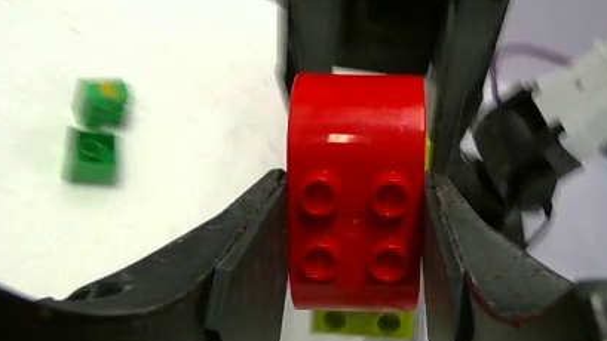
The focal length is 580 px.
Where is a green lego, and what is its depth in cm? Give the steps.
Location: (89, 162)
Opposite edges: (90, 182), (95, 132)
Apparent size = sqrt((95 - 90)**2 + (182 - 132)**2) = 50 px
Actual size ~ 3.6 cm
Depth = focal length * actual size / apparent size = 580 * 3.6 / 50 = 41.8 cm
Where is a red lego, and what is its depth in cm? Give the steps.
Location: (356, 125)
Opposite edges: (356, 74), (356, 309)
Apparent size = 309 - 74 = 235 px
Actual size ~ 5.6 cm
Depth = focal length * actual size / apparent size = 580 * 5.6 / 235 = 13.8 cm
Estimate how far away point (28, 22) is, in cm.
48.1
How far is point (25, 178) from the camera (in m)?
0.388
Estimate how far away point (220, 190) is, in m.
0.461
